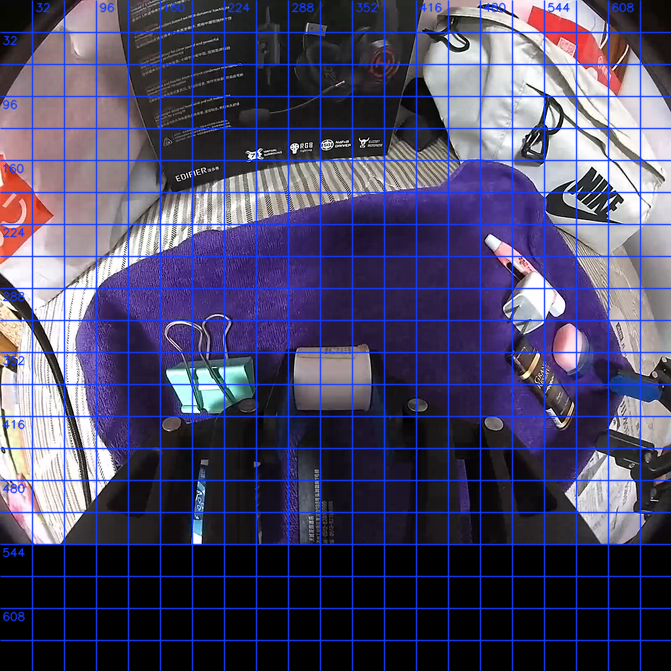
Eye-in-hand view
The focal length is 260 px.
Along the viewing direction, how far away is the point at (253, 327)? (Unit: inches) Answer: 5.2 in
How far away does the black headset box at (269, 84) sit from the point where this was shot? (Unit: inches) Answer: 5.3 in
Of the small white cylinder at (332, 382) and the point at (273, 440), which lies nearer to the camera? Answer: The point at (273, 440)
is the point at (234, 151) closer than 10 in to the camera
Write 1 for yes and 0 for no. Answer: 1
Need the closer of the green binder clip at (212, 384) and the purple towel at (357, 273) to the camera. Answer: The green binder clip
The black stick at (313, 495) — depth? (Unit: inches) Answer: 3.4 in
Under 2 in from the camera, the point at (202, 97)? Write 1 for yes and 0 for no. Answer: 0
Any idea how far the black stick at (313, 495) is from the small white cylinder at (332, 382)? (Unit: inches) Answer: 2.2 in
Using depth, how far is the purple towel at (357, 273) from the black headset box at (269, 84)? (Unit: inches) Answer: 5.9 in
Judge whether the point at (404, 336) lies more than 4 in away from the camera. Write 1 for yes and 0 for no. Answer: 1
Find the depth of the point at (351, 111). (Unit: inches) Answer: 6.9 in
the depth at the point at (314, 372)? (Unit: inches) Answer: 3.9 in
